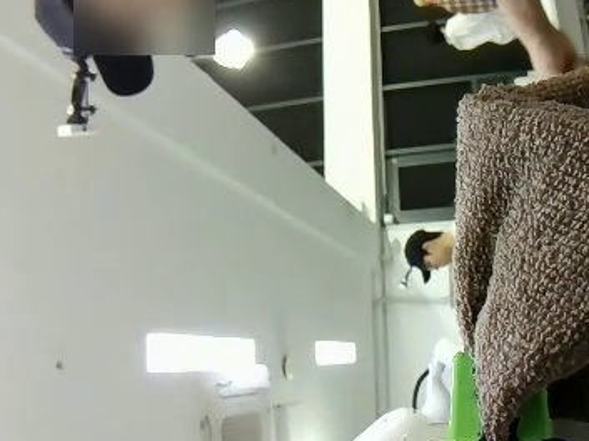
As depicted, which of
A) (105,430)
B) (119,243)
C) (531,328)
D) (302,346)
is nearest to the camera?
(531,328)

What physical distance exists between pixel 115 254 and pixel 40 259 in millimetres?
441

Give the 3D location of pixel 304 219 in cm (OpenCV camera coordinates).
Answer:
(7.1, -0.6, 458.4)

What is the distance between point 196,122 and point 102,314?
1.250 meters

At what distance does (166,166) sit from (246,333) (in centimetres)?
112.1

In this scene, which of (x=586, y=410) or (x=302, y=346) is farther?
(x=302, y=346)

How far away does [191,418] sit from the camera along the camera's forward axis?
9.185 feet

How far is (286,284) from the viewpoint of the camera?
407.2cm

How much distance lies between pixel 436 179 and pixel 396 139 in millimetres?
678

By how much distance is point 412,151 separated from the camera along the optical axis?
674.9 cm

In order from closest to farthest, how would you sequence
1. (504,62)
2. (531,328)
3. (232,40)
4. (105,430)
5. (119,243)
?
1. (531,328)
2. (105,430)
3. (119,243)
4. (232,40)
5. (504,62)

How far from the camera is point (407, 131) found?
6.822 meters

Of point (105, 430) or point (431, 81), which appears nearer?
point (105, 430)

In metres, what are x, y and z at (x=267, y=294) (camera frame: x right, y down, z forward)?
(-0.173, 0.463, 3.796)

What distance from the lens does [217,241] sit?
10.778 ft

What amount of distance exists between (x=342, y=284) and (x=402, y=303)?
3.851 ft

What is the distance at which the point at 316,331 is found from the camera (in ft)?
14.732

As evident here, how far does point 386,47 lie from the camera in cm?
710.7

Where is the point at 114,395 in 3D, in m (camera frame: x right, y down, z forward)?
(-0.733, 0.690, 2.309)

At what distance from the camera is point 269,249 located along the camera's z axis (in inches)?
154.01

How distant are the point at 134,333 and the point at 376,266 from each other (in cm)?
407.7

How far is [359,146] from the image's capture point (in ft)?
22.005

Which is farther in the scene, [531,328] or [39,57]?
[39,57]
